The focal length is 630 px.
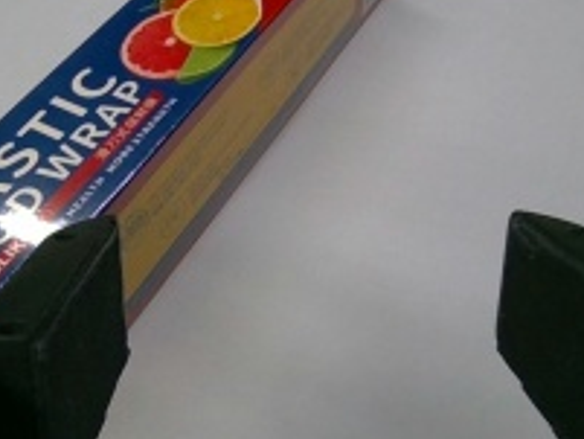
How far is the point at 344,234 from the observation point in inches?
8.45

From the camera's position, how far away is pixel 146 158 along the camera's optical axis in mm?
168

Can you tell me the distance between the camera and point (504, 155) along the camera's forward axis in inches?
9.14

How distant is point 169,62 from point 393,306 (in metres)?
0.102

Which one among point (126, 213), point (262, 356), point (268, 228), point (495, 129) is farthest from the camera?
point (495, 129)

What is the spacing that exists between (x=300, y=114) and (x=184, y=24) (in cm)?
6.5

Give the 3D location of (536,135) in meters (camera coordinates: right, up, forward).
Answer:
(0.090, 0.031, 0.237)

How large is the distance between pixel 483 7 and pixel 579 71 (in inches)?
2.08

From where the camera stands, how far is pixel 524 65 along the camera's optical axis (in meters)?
0.259

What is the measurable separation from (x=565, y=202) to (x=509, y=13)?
104 mm

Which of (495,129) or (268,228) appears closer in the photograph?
(268,228)

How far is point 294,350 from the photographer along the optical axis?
191 mm

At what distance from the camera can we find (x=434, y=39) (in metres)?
0.271

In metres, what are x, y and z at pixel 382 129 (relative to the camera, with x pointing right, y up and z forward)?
(0.034, 0.034, 0.242)

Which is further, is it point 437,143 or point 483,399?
point 437,143

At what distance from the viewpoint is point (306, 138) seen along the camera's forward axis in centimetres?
24.1

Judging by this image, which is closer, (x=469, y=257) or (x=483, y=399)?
(x=483, y=399)

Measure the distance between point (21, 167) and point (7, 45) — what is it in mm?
145

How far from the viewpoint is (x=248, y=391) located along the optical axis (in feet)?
0.604

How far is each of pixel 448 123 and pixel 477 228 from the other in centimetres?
4.8

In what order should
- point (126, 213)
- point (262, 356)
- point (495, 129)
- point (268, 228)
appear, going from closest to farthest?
1. point (126, 213)
2. point (262, 356)
3. point (268, 228)
4. point (495, 129)

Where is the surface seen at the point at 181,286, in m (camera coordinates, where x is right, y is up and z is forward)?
(-0.036, -0.022, 0.205)

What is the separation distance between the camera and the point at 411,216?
0.714 ft
